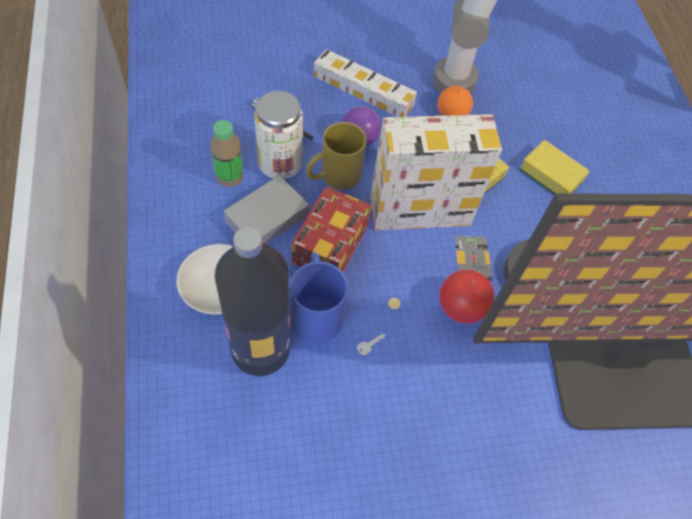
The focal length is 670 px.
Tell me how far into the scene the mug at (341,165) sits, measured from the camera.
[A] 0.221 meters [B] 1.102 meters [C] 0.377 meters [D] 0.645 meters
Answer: B
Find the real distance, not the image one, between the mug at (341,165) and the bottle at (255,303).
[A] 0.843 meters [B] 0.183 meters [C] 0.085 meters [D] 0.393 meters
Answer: D
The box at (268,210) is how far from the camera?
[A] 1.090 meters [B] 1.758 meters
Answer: A
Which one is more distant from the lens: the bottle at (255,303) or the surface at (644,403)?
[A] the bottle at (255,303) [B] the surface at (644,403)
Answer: B
